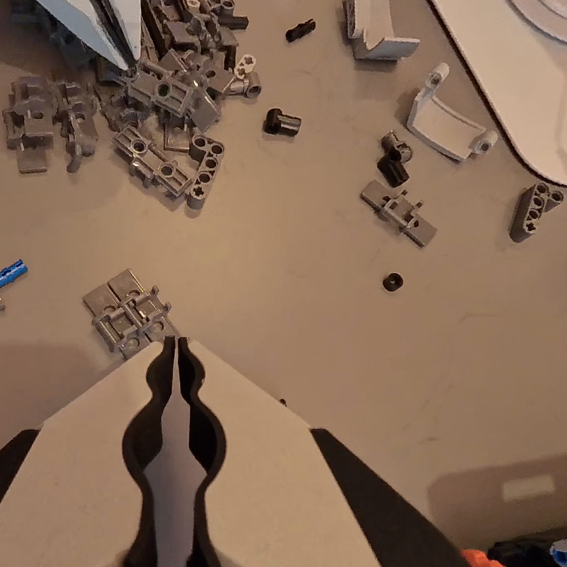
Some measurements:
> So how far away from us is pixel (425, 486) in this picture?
roughly 7.6 in
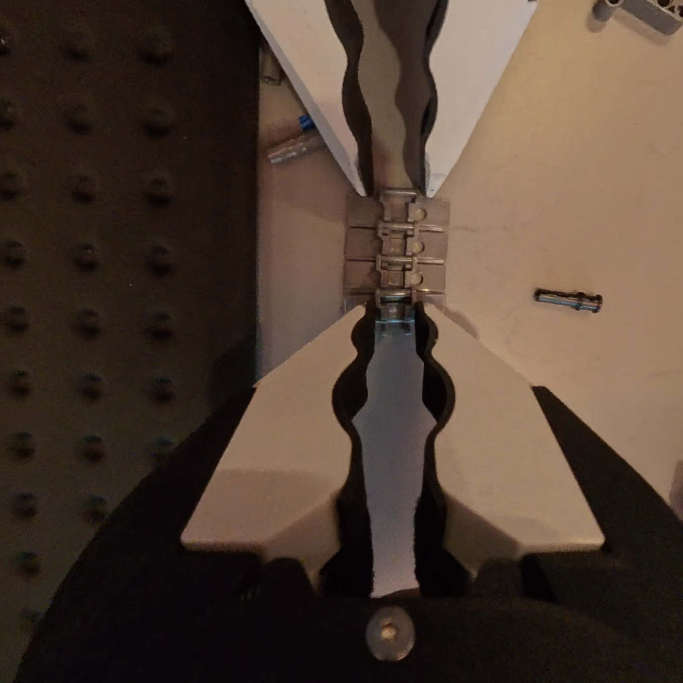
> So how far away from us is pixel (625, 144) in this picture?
roughly 5.8 in
